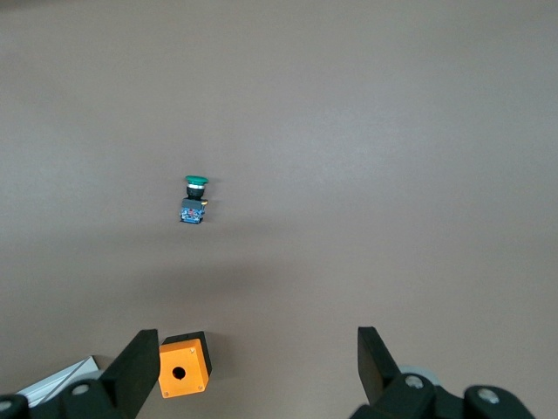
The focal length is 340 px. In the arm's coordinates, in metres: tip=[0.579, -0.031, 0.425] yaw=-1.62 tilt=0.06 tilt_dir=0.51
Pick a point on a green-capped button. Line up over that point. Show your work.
Green-capped button: at (194, 198)
Going straight down, the gripper lands at: (280, 228)
Error right in the picture: about -0.143 m
Error up in the picture: about 0.056 m
Picture right, in the arm's axes = (cos(yaw), sin(yaw)) = (cos(-1.62), sin(-1.62)) = (-0.049, -0.999)
Picture up, in the arm's axes = (-sin(yaw), cos(yaw)) = (0.999, -0.049)
Move = error right * picture right + error up * picture up = -0.143 * (-0.049, -0.999) + 0.056 * (0.999, -0.049) = (0.063, 0.140) m
New position = tip + move = (0.579, -0.031) + (0.063, 0.140) = (0.642, 0.109) m
Distance to move = sqrt(0.063^2 + 0.140^2) = 0.154 m
Already lined up (within 0.02 m)? 0.154 >= 0.02, so no
